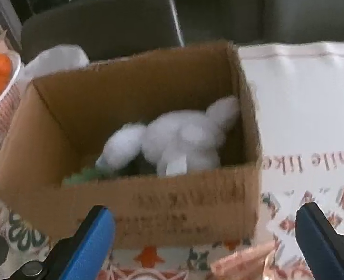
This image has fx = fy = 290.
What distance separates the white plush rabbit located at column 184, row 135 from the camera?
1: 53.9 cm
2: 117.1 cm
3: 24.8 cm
3

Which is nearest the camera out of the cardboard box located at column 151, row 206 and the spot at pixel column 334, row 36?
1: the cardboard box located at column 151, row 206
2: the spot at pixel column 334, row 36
1

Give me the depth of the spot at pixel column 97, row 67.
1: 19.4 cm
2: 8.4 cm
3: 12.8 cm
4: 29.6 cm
4

